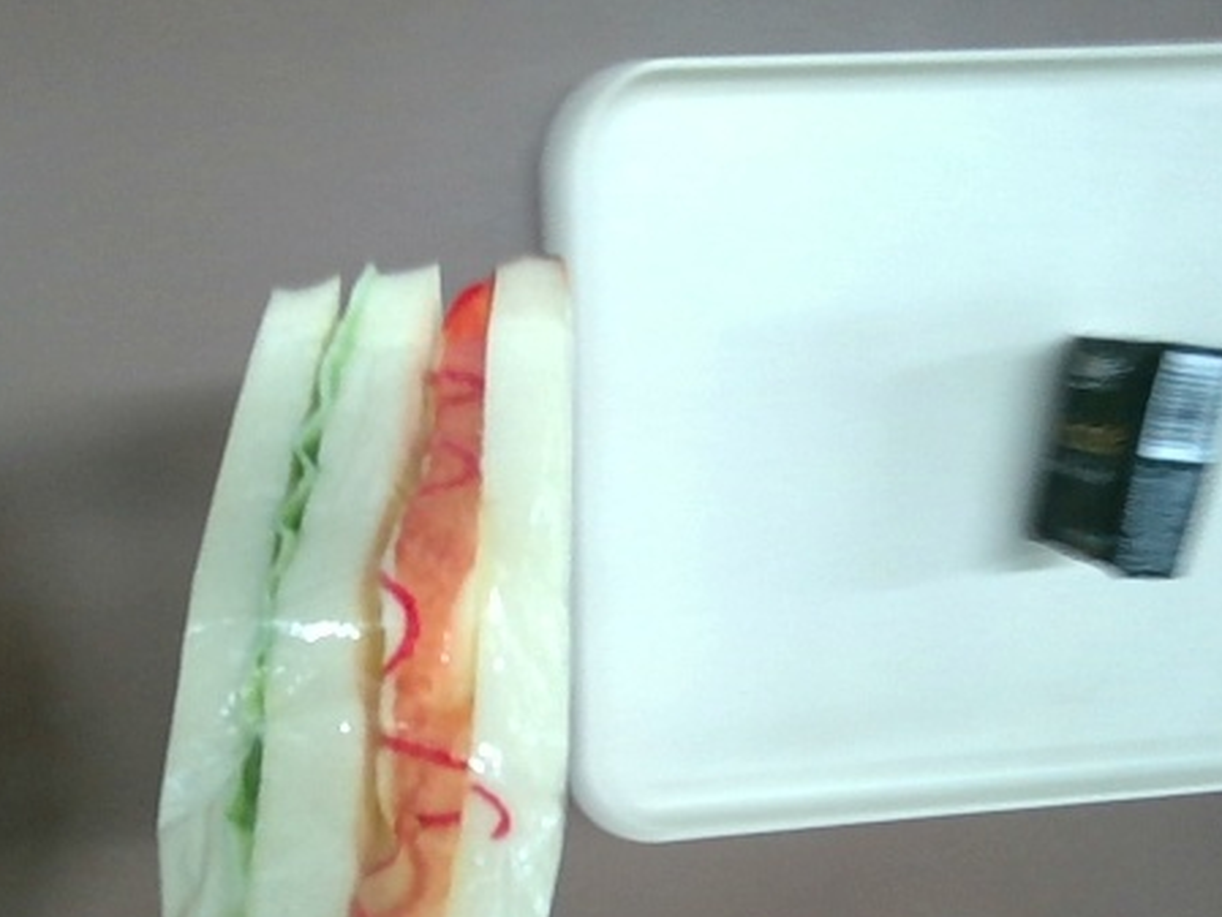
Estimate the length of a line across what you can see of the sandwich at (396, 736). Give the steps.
Real size ≈ 4.6 cm
Endpoints: (169, 739), (563, 734)
Size in the image = √((563 − 169)² + (739 − 734)²) = 394 px
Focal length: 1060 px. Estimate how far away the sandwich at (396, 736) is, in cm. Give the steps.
Depth = focal length × real size ÷ size in the image = 1060 × 4.6 ÷ 394 = 12.4 cm
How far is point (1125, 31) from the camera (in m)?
0.34
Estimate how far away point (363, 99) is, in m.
0.33
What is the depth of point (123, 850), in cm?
38.4
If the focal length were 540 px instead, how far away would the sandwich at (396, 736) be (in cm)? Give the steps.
Depth = focal length × real size ÷ size in the image = 540 × 4.6 ÷ 394 = 6.3 cm
